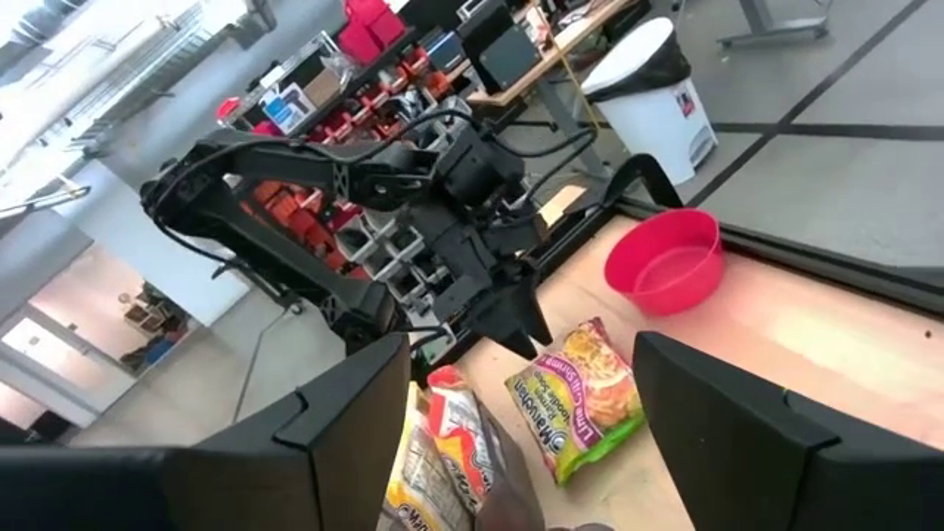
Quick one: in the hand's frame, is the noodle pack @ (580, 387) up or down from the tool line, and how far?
down 18.9 centimetres
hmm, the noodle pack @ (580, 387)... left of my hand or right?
right
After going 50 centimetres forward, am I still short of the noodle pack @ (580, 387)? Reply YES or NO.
NO
